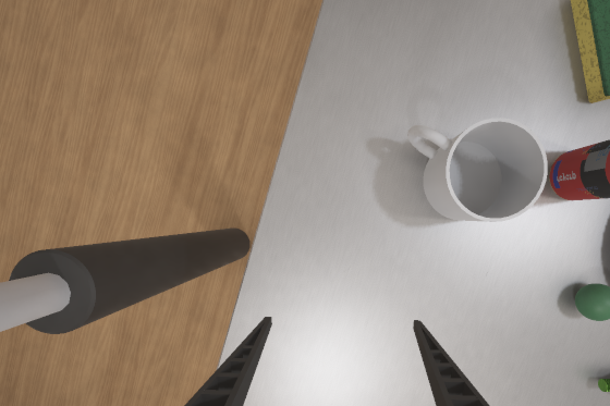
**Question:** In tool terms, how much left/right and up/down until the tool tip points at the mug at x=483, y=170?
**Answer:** Right: 147 millimetres; up: 51 millimetres

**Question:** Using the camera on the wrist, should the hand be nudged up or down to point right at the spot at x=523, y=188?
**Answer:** Up

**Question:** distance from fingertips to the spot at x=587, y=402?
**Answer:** Roughly 388 millimetres

